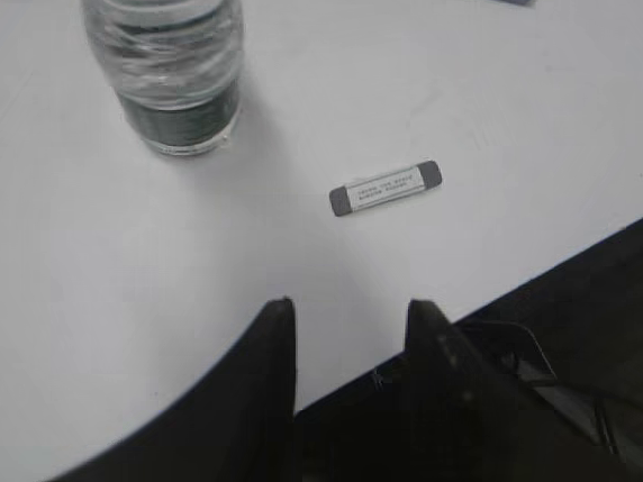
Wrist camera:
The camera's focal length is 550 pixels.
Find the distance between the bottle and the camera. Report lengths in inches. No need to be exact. 7
